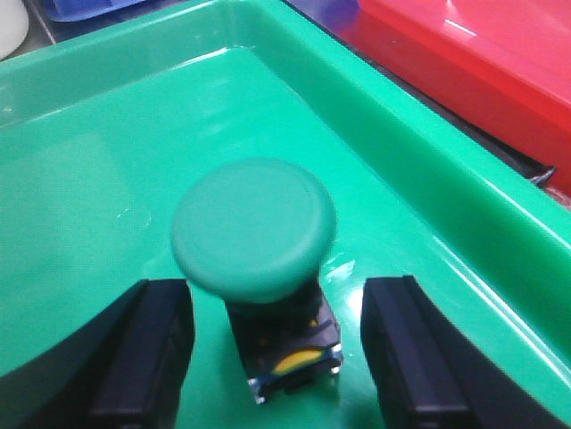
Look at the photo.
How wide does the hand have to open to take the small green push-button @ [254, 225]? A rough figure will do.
4 cm

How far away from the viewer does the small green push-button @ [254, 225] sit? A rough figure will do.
10 cm

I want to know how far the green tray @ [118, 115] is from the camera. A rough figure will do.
26 cm

